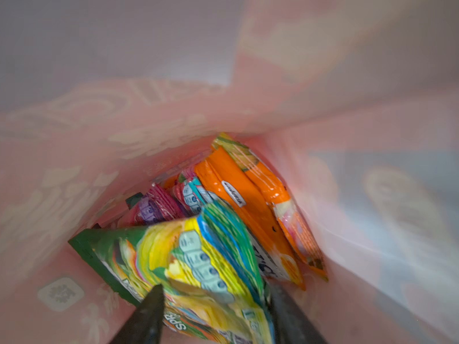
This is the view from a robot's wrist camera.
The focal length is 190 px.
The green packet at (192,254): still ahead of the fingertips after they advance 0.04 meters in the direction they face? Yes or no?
No.
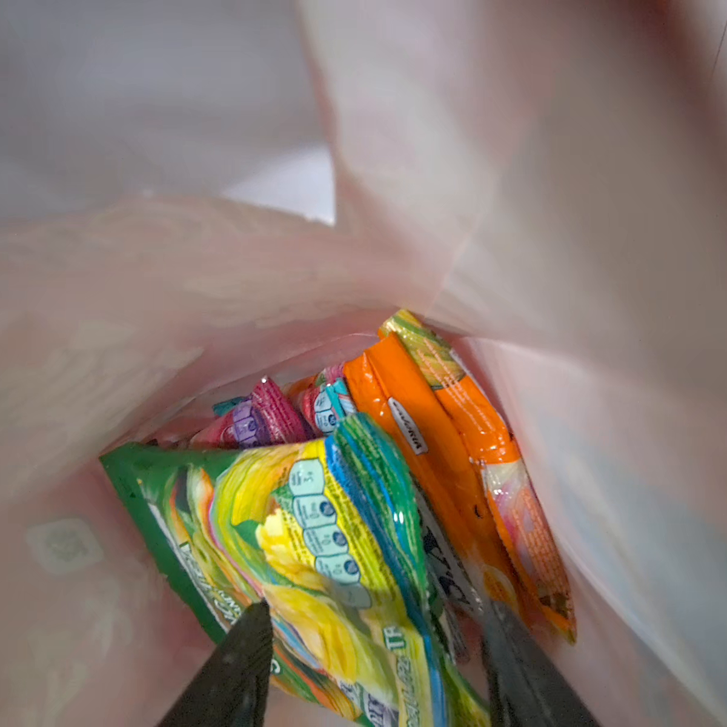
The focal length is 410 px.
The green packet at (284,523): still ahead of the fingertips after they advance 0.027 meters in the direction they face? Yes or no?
Yes.
